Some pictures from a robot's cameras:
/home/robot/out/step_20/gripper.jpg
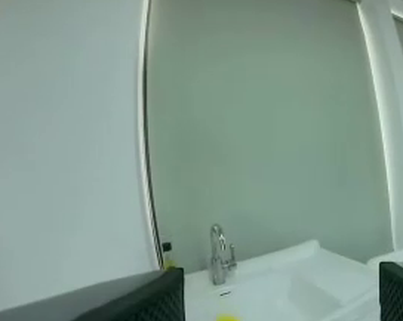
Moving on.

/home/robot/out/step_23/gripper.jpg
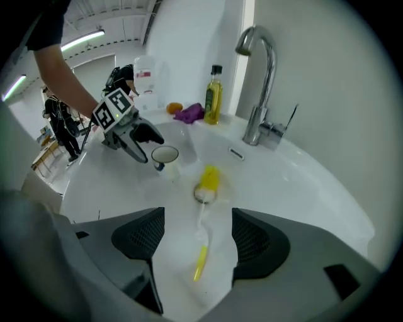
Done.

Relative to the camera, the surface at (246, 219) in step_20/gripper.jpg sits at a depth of 109.4 cm.
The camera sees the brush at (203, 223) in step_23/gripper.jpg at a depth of 21.9 cm.
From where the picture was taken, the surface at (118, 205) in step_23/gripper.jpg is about 21.8 cm away.
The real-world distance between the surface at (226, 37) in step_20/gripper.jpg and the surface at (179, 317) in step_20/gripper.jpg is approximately 132.9 cm.
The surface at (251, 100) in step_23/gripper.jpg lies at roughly 37.4 cm from the camera.
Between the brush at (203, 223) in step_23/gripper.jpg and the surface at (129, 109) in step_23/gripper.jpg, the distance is 34.1 cm.
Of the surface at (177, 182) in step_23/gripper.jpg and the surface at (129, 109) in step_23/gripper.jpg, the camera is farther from the surface at (177, 182) in step_23/gripper.jpg.
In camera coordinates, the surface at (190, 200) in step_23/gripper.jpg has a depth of 26.3 cm.
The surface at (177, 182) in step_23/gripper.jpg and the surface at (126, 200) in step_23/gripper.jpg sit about 17.4 cm from each other.
